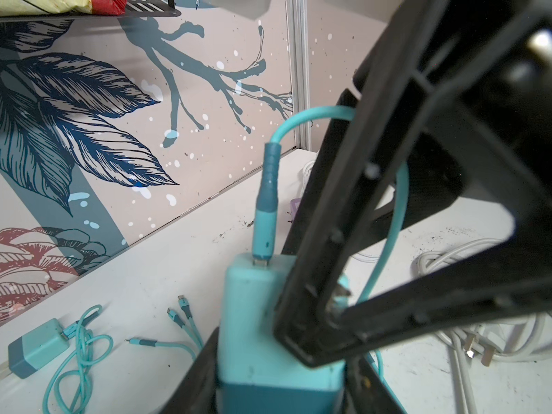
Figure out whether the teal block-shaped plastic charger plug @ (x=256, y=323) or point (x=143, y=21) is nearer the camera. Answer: teal block-shaped plastic charger plug @ (x=256, y=323)
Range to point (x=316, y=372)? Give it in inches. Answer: 2.7
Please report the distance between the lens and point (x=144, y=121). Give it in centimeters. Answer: 44.5
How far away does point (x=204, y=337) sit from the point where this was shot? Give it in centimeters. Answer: 28.9
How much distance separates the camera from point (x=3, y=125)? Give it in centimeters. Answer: 32.1
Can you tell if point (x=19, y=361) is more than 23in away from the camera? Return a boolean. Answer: false
